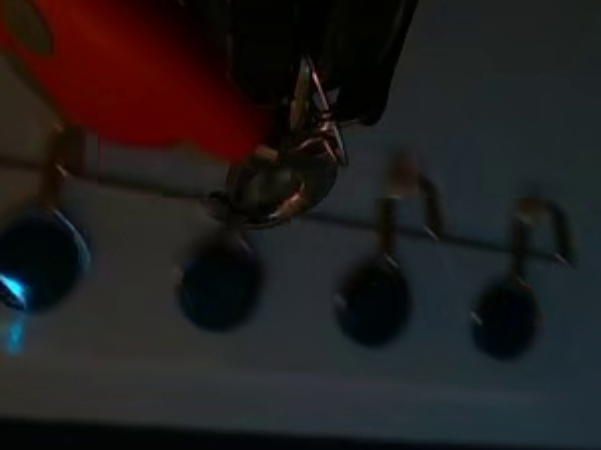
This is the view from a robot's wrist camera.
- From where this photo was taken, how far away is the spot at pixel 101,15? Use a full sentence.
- From the look of it, the spot at pixel 101,15 is 91 millimetres from the camera.
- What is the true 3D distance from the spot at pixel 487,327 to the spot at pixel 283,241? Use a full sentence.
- Between the spot at pixel 487,327 and the spot at pixel 283,241, the distance is 58 millimetres.
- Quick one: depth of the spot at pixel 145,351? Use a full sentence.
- The spot at pixel 145,351 is at a depth of 161 millimetres.
